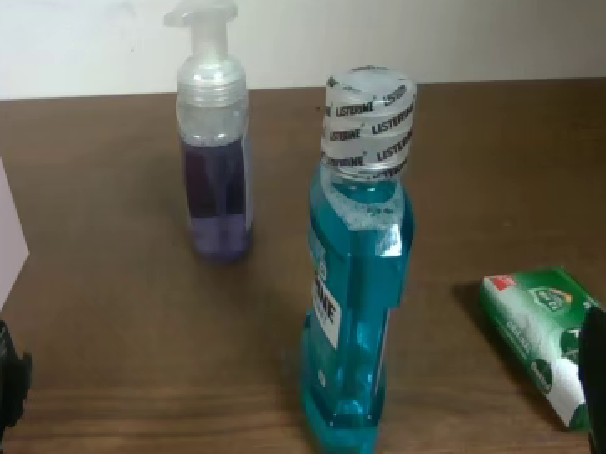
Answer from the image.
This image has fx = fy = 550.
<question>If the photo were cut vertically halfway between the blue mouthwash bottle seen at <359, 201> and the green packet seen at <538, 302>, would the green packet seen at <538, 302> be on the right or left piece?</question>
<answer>Right</answer>
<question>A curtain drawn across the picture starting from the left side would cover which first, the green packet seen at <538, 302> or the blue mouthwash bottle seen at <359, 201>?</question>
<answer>The blue mouthwash bottle</answer>
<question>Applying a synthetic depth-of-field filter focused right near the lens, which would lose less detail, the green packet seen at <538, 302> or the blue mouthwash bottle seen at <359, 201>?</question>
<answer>The blue mouthwash bottle</answer>
